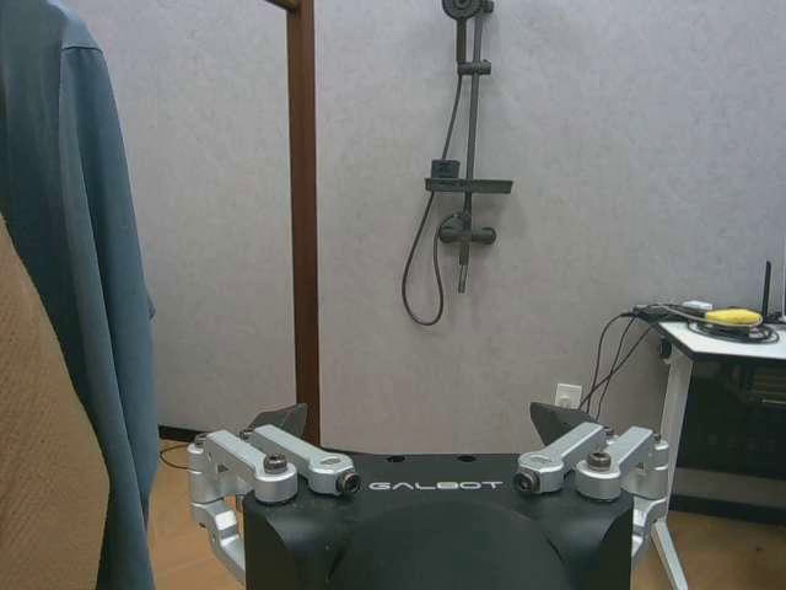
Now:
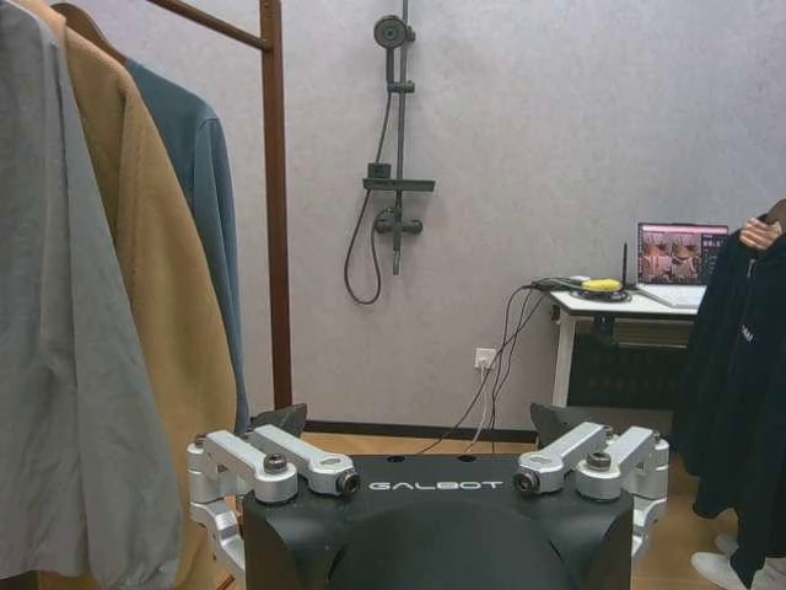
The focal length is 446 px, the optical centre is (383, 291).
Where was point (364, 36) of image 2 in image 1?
[431, 8]
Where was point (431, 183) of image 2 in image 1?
[508, 184]
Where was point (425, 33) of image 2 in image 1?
[505, 1]
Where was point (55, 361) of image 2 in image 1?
out of view
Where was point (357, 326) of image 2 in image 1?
[415, 349]
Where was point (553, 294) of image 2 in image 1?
[662, 325]
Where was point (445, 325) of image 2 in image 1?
[519, 353]
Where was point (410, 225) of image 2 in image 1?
[481, 234]
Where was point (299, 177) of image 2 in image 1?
[353, 177]
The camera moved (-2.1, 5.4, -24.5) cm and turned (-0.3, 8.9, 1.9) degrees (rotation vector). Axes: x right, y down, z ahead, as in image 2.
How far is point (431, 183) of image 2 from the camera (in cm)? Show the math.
In image 1: (508, 184)
Lens distortion: small
Without the rotation = (508, 184) rotated by (0.3, -8.9, -1.9) degrees = (432, 182)
Parallax in x = 432 − 431 = 1 px, too small to triangulate
Estimated depth ≈ 160.7 cm
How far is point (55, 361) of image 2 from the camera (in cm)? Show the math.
In image 1: out of view, so can't triangulate
Estimated depth ≈ 35.0 cm
